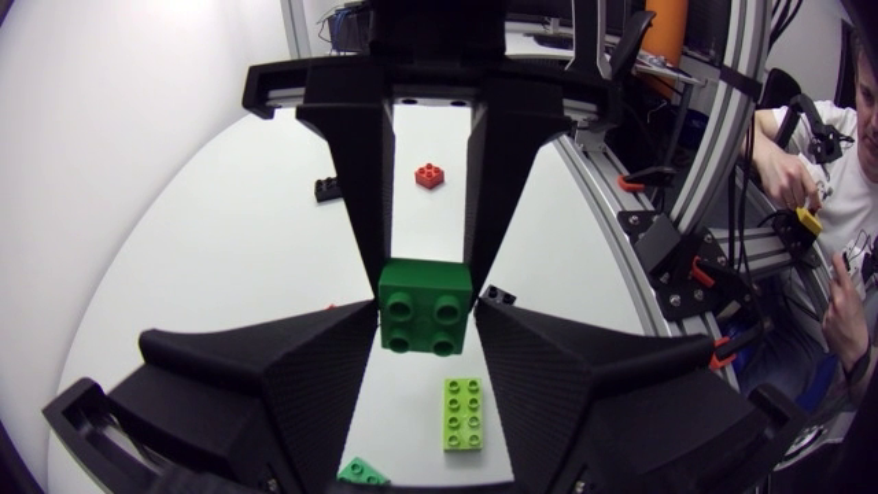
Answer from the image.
What gripper opening do I need for the green brick at <424, 305>? Answer in meters.
Answer:
0.031
Need depth of the green brick at <424, 305> from the camera. Answer in meters.
Answer:
0.104
